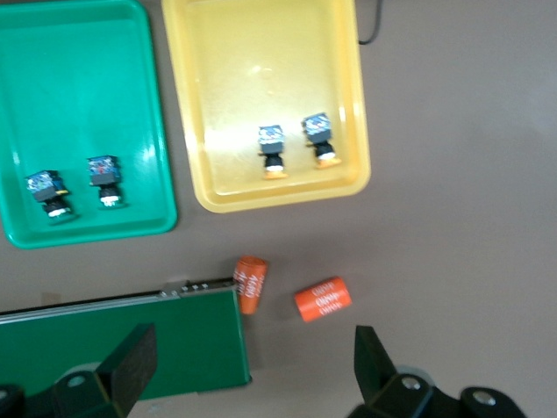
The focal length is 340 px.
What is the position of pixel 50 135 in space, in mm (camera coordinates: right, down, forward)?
(-344, -110, 510)

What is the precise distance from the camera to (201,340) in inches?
19.50

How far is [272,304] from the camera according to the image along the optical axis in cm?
56.6

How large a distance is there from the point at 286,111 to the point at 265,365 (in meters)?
0.424

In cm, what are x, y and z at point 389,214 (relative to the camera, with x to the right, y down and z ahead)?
(18.3, 0.9, 55.5)

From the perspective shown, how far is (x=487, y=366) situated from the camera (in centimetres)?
60.0

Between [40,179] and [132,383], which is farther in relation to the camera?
[40,179]

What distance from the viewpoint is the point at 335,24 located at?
0.504 meters

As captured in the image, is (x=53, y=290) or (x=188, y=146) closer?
(x=188, y=146)

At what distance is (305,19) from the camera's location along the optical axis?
50.4 centimetres

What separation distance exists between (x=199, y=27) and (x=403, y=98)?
1.078 ft

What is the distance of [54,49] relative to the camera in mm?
493

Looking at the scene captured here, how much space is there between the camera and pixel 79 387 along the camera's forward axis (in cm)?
10.2

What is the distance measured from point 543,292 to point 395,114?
412 millimetres

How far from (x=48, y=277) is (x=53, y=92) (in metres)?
0.287

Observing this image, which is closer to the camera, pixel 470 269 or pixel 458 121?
pixel 458 121

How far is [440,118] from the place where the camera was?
53.7cm

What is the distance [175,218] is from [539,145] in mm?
600

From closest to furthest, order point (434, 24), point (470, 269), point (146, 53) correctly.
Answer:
point (146, 53)
point (434, 24)
point (470, 269)

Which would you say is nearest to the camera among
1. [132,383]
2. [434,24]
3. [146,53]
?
[132,383]

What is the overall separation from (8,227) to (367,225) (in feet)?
1.805

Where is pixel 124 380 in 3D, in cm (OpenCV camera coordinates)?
(-5.5, 6.1, 12.0)

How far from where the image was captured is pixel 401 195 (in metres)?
0.551
